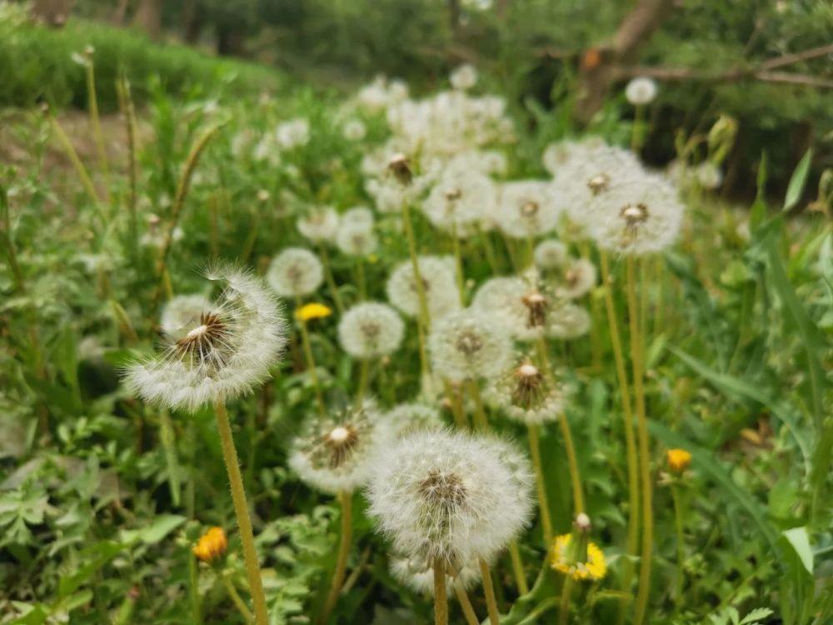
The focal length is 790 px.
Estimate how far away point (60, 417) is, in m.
0.39
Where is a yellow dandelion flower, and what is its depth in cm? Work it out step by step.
Pixel: (577, 567)
Edges: (551, 549), (606, 572)
Size in the image = √((606 - 551)² + (572 - 549)²) = 60 px
Real size ≈ 2.1 cm
Depth = focal length · real size / size in the image = 790 · 2.1 / 60 = 27.6 cm
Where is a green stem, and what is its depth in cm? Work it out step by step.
Pixel: (540, 482)
Edges: (531, 424), (548, 547)
Size in the image = √((548 - 531)² + (547 - 424)²) = 124 px
Real size ≈ 4.7 cm
Depth = focal length · real size / size in the image = 790 · 4.7 / 124 = 29.9 cm
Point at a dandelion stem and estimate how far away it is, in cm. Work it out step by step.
Pixel: (627, 430)
Edges: (602, 250), (622, 620)
Size in the image = √((622 - 602)² + (620 - 250)²) = 371 px
Real size ≈ 14.6 cm
Depth = focal length · real size / size in the image = 790 · 14.6 / 371 = 31.1 cm
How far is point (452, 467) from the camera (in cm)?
23.8
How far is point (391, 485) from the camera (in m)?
0.24
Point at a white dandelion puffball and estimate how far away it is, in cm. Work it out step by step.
Pixel: (451, 495)
Edges: (367, 493), (531, 497)
Size in the image = √((531 - 367)² + (497 - 493)²) = 164 px
Real size ≈ 4.9 cm
Depth = focal length · real size / size in the image = 790 · 4.9 / 164 = 23.6 cm
